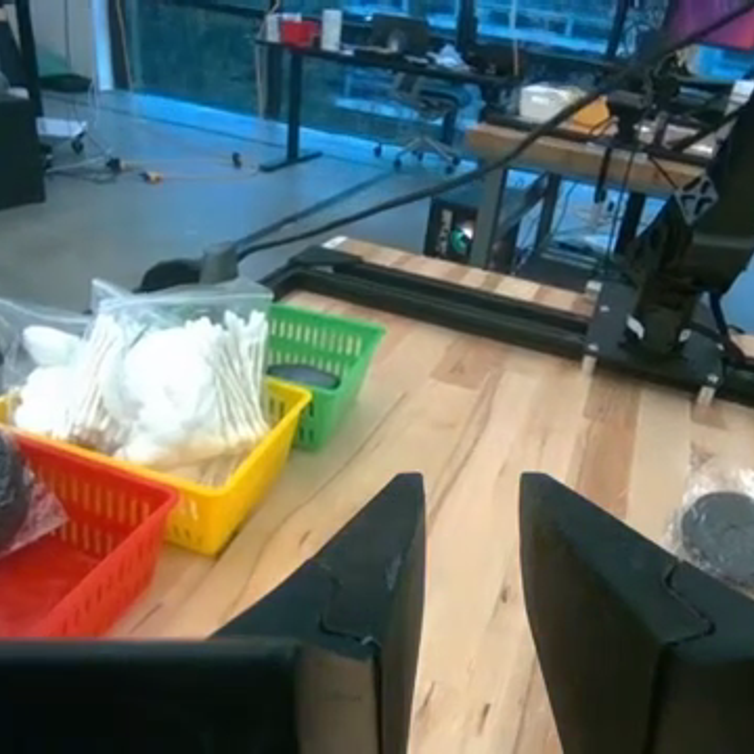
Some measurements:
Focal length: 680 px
If this photo were mirrored left to right, would the part of the red tray near column 59, row 566 end up on the right half? Yes
Would cropping away the right half of this picture keep the part of the red tray near column 59, row 566 in view? Yes
